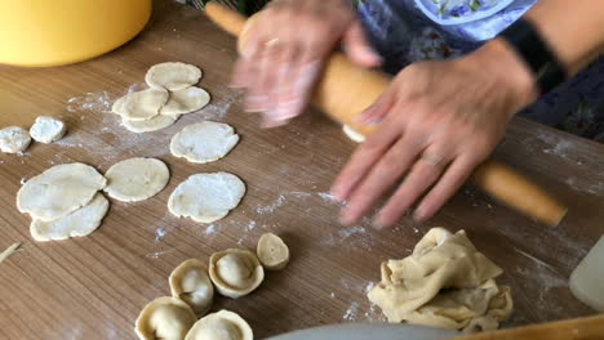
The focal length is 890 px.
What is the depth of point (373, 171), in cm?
63.2
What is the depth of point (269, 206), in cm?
72.5
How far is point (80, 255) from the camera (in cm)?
69.8
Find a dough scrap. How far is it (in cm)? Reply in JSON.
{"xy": [443, 285], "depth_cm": 61.0}
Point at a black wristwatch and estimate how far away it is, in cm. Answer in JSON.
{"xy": [536, 54], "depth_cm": 64.7}
